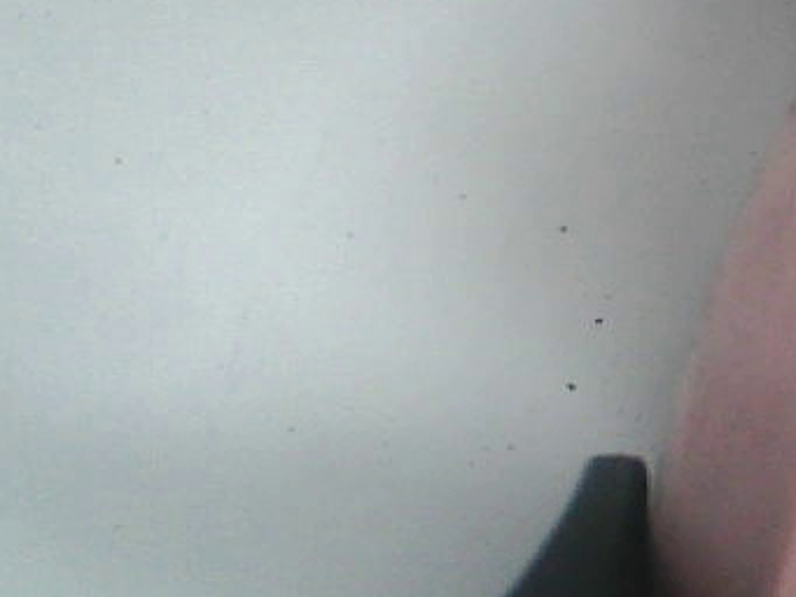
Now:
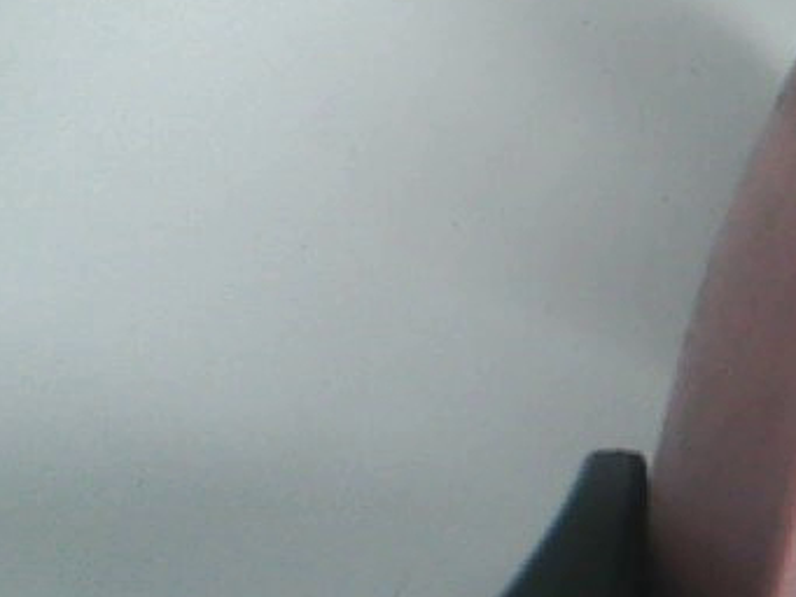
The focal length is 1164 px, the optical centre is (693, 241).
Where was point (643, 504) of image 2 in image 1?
on the gripper
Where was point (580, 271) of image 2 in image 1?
out of view
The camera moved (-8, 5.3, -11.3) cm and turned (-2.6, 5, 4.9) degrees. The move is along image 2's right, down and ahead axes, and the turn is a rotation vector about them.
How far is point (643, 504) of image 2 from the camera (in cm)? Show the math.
Match in image 1: it moves with the camera, so can't triangulate
Depth by eye: about 10.3 cm
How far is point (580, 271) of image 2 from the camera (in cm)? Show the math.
Match in image 1: out of view, so can't triangulate
Depth by eye: about 29.3 cm
